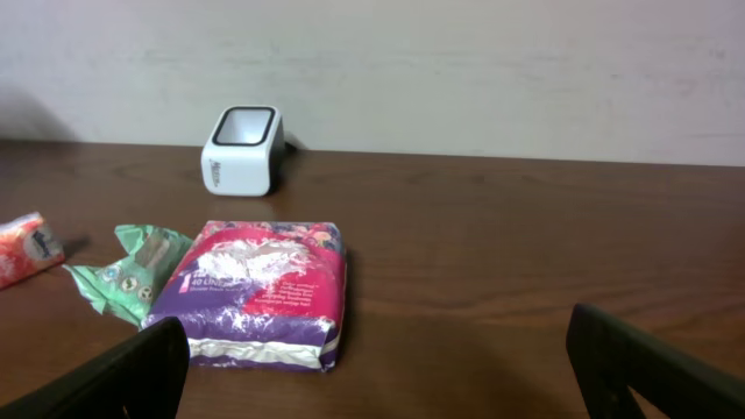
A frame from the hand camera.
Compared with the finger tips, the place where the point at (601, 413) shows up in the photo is lower.
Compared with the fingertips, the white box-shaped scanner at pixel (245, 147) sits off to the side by 6.2 inches to the left.
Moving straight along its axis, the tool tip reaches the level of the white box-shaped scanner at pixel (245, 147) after 15.2 inches.
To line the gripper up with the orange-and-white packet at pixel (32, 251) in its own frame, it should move 12.5 inches to the left and 4.4 inches down.
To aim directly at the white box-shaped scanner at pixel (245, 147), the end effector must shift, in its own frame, down.
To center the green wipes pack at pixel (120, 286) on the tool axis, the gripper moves 7.6 inches to the left and 4.1 inches down.
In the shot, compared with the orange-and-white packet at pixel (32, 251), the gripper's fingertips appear lower.
